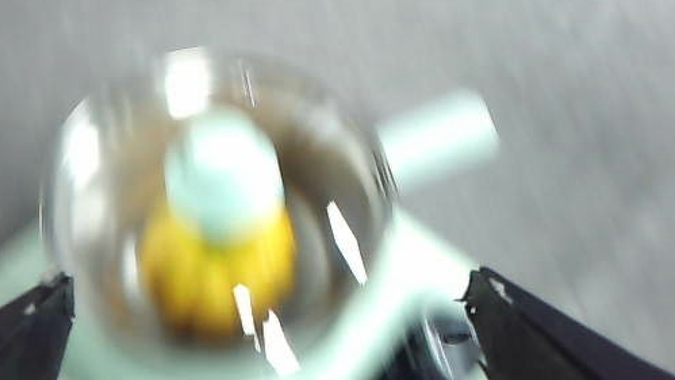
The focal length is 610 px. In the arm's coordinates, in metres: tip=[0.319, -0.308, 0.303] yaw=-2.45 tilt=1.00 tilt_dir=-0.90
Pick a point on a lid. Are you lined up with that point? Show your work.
Lid: pixel (223, 173)
Spot straight below the gripper: below the image
Gap right in the image ≈ -0.019 m
Gap up in the image ≈ 0.084 m
Image right, in the arm's axes = (cos(yaw), sin(yaw)) = (cos(-2.45), sin(-2.45)) = (-0.770, -0.638)
Image up, in the arm's axes = (-sin(yaw), cos(yaw)) = (0.638, -0.770)
Move = gap right * image right + gap up * image up = -0.019 * (-0.770, -0.638) + 0.084 * (0.638, -0.770) = (0.068, -0.053) m
Target = tip + move = (0.319, -0.308) + (0.068, -0.053) = (0.387, -0.361) m
Distance to move = sqrt(0.068^2 + (-0.053)^2) = 0.086 m
Lined up (within 0.02 m)? 0.086 >= 0.02, so no
